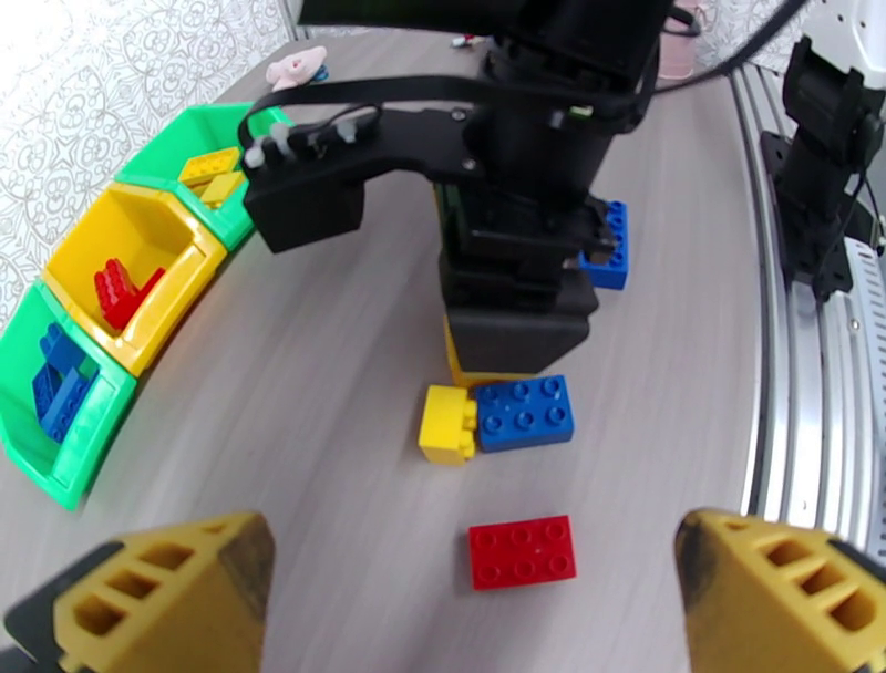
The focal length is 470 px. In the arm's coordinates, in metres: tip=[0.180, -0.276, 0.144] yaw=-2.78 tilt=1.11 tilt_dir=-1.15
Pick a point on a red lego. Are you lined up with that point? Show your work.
Red lego: pixel (524, 552)
Going straight down, the gripper lands at: (498, 578)
Error right in the picture ≈ 0.012 m
Error up in the picture ≈ 0.012 m
Picture right, in the arm's axes = (cos(yaw), sin(yaw)) = (cos(-2.78), sin(-2.78)) = (-0.935, -0.354)
Picture up, in the arm's axes = (-sin(yaw), cos(yaw)) = (0.354, -0.935)
Move = error right × picture right + error up × picture up = 0.012 × (-0.935, -0.354) + 0.012 × (0.354, -0.935) = (-0.007, -0.015) m
Goal = tip + move = (0.180, -0.276) + (-0.007, -0.015) = (0.173, -0.291) m
Distance to move = √((-0.007)² + (-0.015)²) = 0.017 m
Lined up (within 0.02 m)? 0.017 < 0.02, so yes
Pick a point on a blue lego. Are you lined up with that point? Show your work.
Blue lego: pixel (521, 414)
Going straight down, the gripper lands at: (498, 578)
Error right in the picture ≈ 0.015 m
Error up in the picture ≈ 0.081 m
Picture right, in the arm's axes = (cos(yaw), sin(yaw)) = (cos(-2.78), sin(-2.78)) = (-0.935, -0.354)
Picture up, in the arm's axes = (-sin(yaw), cos(yaw)) = (0.354, -0.935)
Move = error right × picture right + error up × picture up = 0.015 × (-0.935, -0.354) + 0.081 × (0.354, -0.935) = (0.015, -0.081) m
Goal = tip + move = (0.180, -0.276) + (0.015, -0.081) = (0.195, -0.357) m
Distance to move = √(0.015² + (-0.081)²) = 0.082 m
Lined up (within 0.02 m)? 0.082 ≥ 0.02, so no
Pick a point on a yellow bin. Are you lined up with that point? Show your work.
Yellow bin: pixel (143, 227)
Going straight down, the gripper lands at: (498, 578)
Error right in the picture ≈ -0.324 m
Error up in the picture ≈ 0.268 m
Picture right, in the arm's axes = (cos(yaw), sin(yaw)) = (cos(-2.78), sin(-2.78)) = (-0.935, -0.354)
Picture up, in the arm's axes = (-sin(yaw), cos(yaw)) = (0.354, -0.935)
Move = error right × picture right + error up × picture up = -0.324 × (-0.935, -0.354) + 0.268 × (0.354, -0.935) = (0.398, -0.136) m
Goal = tip + move = (0.180, -0.276) + (0.398, -0.136) = (0.578, -0.412) m
Distance to move = √(0.398² + (-0.136)²) = 0.421 m
Lined up (within 0.02 m)? 0.421 ≥ 0.02, so no
